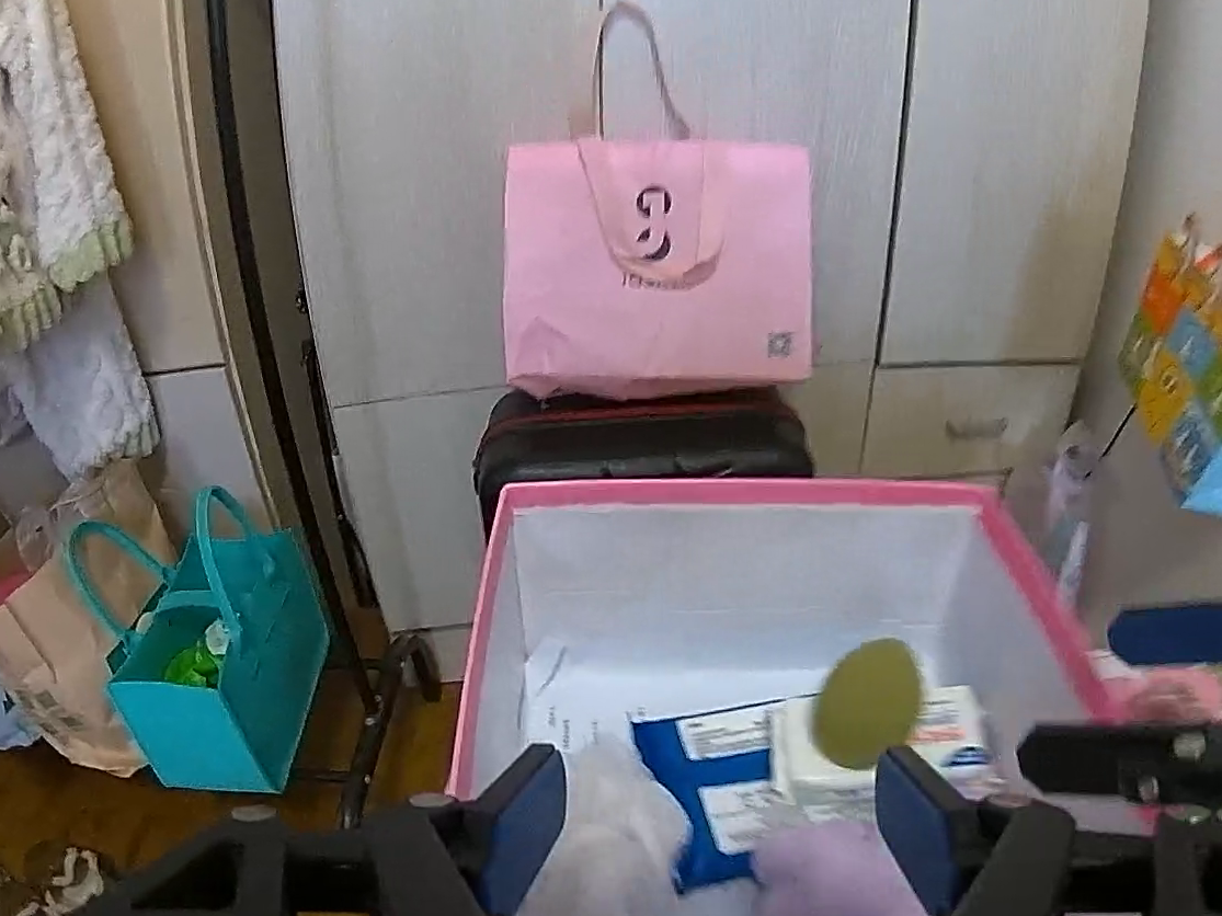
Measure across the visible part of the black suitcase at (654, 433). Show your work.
Real size ~ 34.9 cm
Opposite edges: (473, 466), (792, 409)
Apparent size = sqrt((792 - 473)**2 + (466 - 409)**2) = 324 px
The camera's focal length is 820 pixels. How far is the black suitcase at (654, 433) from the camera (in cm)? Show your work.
Distance = focal length * real size / apparent size = 820 * 34.9 / 324 = 88.3 cm
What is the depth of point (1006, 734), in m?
0.311
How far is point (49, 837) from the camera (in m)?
0.903
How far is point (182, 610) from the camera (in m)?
0.840
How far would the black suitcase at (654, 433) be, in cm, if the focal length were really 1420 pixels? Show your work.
Distance = focal length * real size / apparent size = 1420 * 34.9 / 324 = 153.0 cm
